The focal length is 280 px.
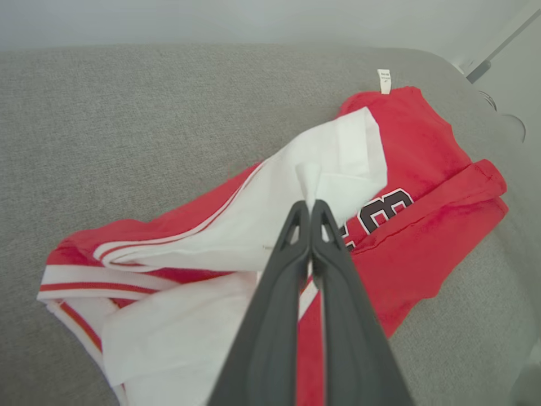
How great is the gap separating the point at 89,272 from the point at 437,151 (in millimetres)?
297

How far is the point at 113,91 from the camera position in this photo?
7.78 inches

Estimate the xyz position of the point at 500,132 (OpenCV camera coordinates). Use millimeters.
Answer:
(325, -100, 352)

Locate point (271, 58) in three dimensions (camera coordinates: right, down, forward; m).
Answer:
(0.001, -0.140, 0.264)

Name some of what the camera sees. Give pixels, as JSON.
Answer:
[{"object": "sleeve", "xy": [329, 157]}]

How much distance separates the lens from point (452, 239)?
9.02 inches

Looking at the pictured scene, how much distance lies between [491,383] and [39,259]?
0.334 m

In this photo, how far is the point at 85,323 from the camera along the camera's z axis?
141 millimetres

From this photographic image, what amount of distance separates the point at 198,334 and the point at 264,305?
92 mm

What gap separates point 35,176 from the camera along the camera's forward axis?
16.1 cm

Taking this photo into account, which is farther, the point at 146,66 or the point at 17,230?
the point at 146,66

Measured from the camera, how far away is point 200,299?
5.80 inches

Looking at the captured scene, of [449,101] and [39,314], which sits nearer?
[39,314]

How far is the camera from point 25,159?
16.3 centimetres

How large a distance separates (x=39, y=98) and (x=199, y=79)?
0.103m

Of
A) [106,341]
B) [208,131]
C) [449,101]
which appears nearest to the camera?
[106,341]

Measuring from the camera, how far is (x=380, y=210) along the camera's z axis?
0.220 meters

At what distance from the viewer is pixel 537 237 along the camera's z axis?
297mm
